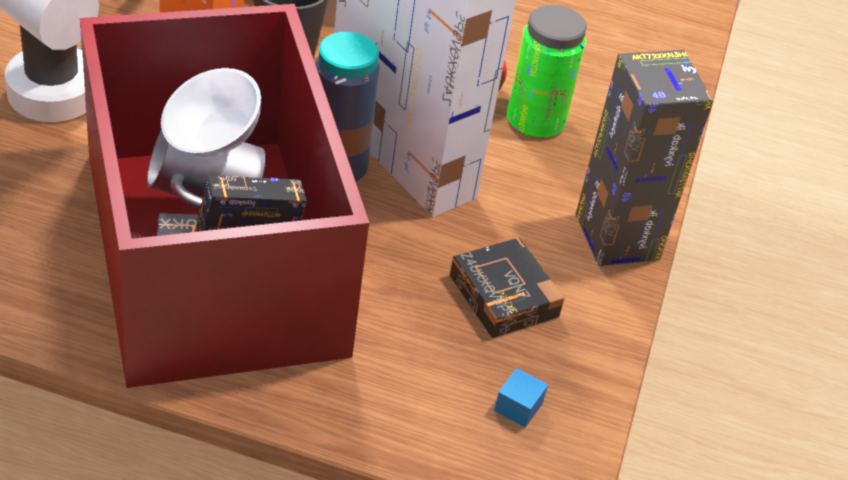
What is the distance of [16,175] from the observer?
138.3cm

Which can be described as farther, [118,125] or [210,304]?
[118,125]

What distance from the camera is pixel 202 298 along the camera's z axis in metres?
1.16

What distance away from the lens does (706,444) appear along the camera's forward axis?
2.06m

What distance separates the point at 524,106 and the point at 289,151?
0.26m

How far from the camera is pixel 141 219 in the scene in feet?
4.45

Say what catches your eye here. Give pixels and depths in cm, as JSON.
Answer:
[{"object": "box", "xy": [642, 155], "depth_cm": 128.8}, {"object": "jar", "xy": [547, 71], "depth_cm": 144.5}]

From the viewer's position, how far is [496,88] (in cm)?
133.3

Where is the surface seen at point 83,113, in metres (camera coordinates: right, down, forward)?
(-0.349, -0.130, 1.451)

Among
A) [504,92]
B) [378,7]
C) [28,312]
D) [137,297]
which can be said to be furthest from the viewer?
[504,92]

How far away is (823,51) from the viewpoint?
9.143 ft

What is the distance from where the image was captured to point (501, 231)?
140.6cm

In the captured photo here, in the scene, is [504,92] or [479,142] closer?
[479,142]

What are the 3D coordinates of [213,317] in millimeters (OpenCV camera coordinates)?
(-176, 65, 1181)

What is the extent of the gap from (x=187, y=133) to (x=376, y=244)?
216 mm

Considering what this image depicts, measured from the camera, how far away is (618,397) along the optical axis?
1272mm

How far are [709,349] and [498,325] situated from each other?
0.97 meters

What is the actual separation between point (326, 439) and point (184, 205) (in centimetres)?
30.7
